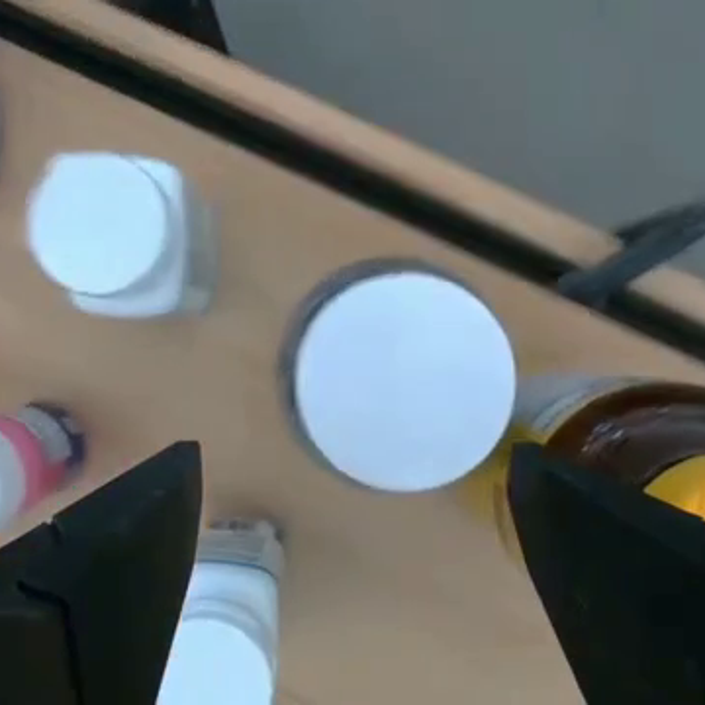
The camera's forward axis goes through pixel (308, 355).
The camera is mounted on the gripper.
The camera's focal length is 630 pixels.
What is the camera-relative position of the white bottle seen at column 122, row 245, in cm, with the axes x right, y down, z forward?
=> (-5.0, -3.1, 17.8)
